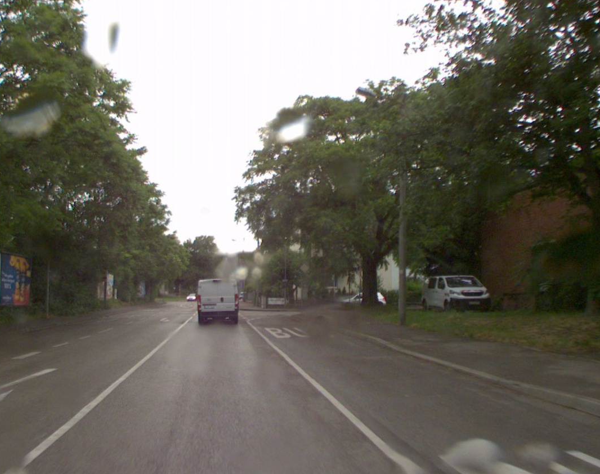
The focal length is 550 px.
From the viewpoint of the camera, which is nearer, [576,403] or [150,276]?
[576,403]

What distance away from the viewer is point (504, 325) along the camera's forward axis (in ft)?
57.2

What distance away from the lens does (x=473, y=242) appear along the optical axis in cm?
3228

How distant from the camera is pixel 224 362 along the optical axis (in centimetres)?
1170

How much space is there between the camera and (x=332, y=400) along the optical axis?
775cm

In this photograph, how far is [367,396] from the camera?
8089 mm

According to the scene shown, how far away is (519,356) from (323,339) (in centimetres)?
675

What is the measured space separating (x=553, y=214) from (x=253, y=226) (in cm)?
1603

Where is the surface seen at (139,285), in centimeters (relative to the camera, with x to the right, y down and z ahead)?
(-2025, 590, 6523)

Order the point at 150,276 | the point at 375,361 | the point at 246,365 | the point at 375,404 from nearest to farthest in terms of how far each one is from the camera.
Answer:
the point at 375,404 < the point at 246,365 < the point at 375,361 < the point at 150,276

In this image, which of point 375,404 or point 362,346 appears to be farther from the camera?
point 362,346

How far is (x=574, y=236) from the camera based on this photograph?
21380 mm

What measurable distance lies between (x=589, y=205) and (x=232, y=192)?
2265 centimetres

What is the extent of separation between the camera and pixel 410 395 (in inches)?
329

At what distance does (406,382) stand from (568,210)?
60.5ft

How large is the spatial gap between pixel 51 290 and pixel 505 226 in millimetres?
25013

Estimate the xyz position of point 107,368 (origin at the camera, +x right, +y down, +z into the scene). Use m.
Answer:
(-4.12, 2.73, 10.83)

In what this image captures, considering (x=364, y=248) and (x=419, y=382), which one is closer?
(x=419, y=382)

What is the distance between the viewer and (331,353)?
13623mm

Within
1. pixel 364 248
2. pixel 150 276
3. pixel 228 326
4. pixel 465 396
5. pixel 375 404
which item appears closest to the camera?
pixel 375 404

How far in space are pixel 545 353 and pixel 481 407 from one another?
620 cm

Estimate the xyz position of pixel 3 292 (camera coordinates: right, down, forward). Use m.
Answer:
(-14.94, 2.68, 25.29)

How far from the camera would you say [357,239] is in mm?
28947
